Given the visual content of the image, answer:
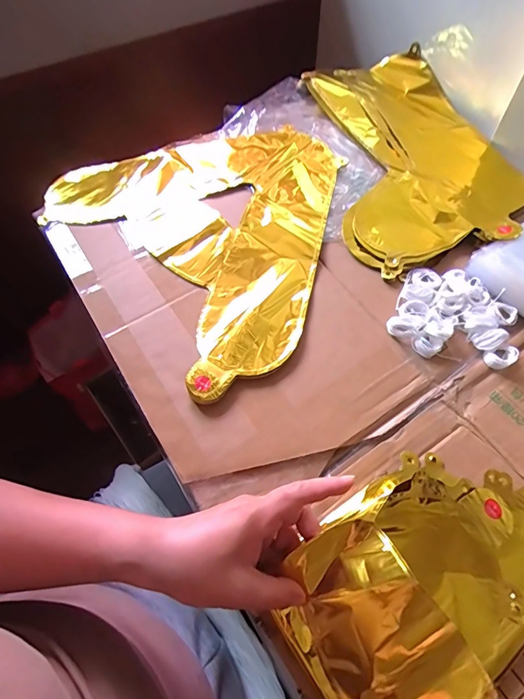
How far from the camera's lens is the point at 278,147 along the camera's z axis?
59.6cm

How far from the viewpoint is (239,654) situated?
0.441 meters

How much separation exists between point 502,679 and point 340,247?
16.31 inches

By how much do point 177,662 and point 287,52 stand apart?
1.221m

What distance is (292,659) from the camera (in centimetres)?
30.2

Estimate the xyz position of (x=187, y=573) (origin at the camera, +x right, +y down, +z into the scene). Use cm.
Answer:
(-4.9, 14.9, 27.5)

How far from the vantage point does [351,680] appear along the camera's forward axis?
27.5 centimetres

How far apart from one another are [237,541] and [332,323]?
0.241 meters

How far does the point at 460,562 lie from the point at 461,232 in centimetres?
35.8

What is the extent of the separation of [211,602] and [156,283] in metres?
0.324

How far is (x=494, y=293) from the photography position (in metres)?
0.444

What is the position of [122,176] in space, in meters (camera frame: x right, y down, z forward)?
(-0.195, -0.242, 0.578)

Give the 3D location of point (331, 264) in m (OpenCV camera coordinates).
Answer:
(0.081, -0.099, 0.483)

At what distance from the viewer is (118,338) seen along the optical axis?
44.1cm

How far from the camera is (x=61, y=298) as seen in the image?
93.5 cm

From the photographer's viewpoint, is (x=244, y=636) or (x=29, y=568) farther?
(x=244, y=636)

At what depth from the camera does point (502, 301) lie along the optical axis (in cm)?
43.6

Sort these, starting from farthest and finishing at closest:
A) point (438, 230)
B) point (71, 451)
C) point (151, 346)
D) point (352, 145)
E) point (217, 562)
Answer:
1. point (71, 451)
2. point (352, 145)
3. point (438, 230)
4. point (151, 346)
5. point (217, 562)

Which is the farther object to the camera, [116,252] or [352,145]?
[352,145]

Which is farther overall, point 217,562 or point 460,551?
point 460,551

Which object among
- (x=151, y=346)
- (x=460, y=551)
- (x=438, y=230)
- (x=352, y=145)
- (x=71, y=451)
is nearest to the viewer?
(x=460, y=551)

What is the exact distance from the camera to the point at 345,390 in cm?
40.0

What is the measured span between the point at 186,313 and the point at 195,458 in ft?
0.515
